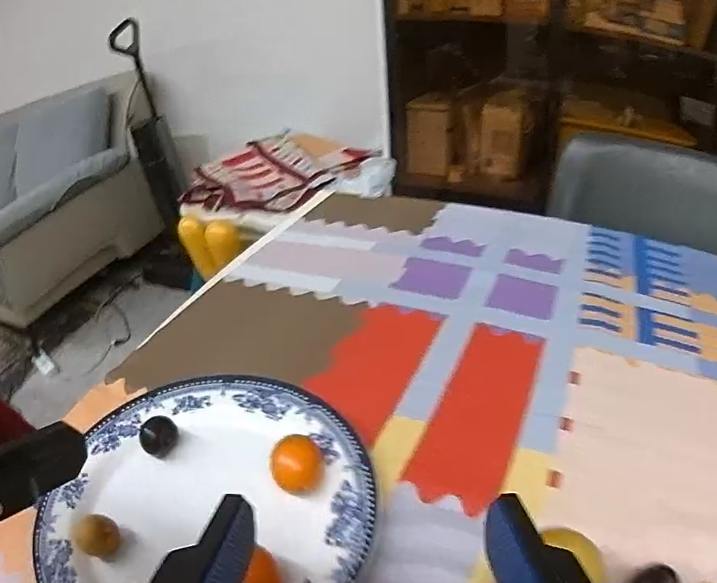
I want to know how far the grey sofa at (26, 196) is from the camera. roughly 146.0 centimeters
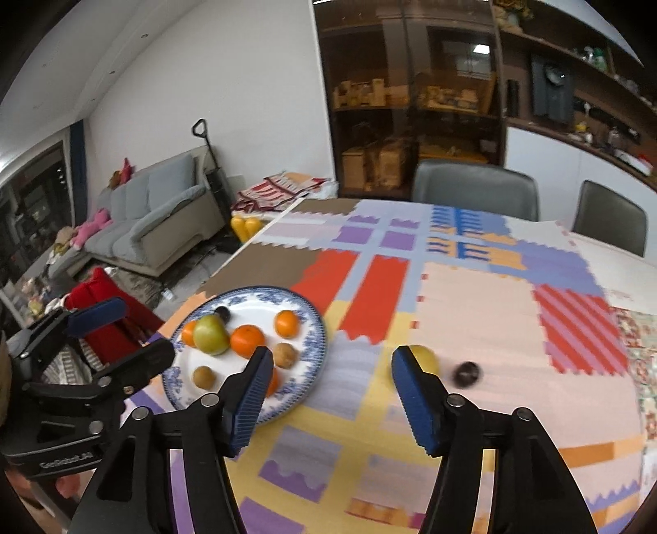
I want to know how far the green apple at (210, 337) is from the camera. roughly 26.2 centimeters
